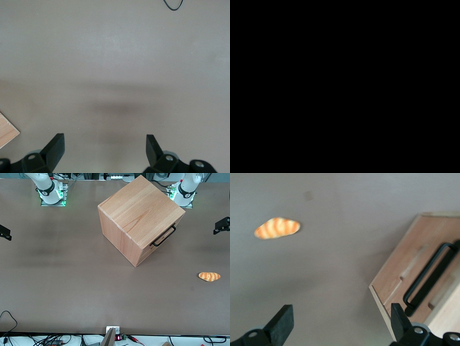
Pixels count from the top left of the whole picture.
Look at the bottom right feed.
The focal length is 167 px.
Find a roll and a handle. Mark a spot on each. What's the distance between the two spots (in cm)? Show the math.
Roll: pixel (277, 227), depth ≈ 53.3 cm
Handle: pixel (431, 275), depth ≈ 37.0 cm
Offset in the image plane ≈ 43.6 cm
Depth offset = 53.3 - 37.0 = 16.3 cm
Straight-line distance = √(offset in the image plane² + depth offset²) = √(43.6² + 16.3²) = 46.5 cm
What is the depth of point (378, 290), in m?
0.528
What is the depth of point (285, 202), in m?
0.540
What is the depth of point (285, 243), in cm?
56.6
